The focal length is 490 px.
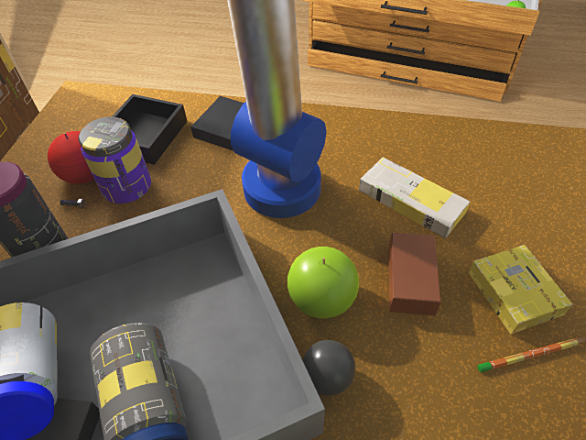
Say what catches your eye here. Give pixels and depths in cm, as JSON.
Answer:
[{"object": "block", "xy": [413, 274], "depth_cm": 57.7}, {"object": "ball", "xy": [330, 367], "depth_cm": 48.6}, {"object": "box", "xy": [519, 289], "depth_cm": 56.8}]

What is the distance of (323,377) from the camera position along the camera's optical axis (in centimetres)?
48.6

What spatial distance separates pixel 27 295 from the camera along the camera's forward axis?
1.965ft

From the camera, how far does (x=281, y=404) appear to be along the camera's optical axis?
1.690ft

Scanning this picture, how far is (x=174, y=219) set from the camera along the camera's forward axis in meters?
0.607

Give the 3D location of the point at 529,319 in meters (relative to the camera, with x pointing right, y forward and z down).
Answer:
(0.265, 0.544, 0.111)

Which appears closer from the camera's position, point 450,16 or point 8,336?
point 8,336

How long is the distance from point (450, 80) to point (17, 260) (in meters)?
1.671

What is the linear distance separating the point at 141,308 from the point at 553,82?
1905 millimetres

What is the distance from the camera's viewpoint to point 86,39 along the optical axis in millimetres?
2217

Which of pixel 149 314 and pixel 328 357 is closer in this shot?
pixel 328 357

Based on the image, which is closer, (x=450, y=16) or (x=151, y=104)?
(x=151, y=104)

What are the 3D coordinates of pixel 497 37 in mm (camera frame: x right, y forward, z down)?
(723, 1715, -646)

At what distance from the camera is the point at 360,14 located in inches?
72.14

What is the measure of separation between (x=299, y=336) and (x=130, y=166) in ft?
1.066

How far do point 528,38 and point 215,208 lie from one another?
79.78 inches

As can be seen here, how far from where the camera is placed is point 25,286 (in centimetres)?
58.6

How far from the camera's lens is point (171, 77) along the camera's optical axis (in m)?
2.010
